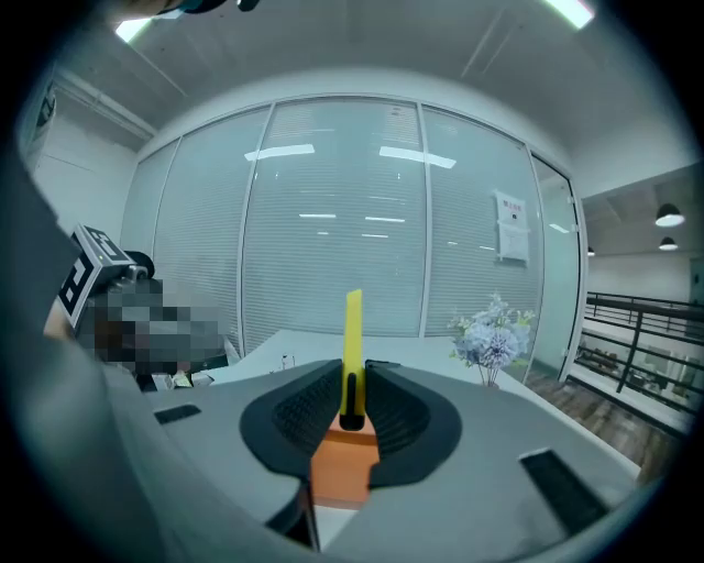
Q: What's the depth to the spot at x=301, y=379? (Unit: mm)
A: around 78 mm
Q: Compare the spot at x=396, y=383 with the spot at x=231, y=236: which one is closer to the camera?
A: the spot at x=396, y=383
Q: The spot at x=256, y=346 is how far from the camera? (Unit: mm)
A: around 970 mm
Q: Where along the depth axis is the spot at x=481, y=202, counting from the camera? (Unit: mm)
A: around 925 mm
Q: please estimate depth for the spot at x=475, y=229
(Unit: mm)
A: around 931 mm
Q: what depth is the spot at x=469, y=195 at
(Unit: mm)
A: around 922 mm
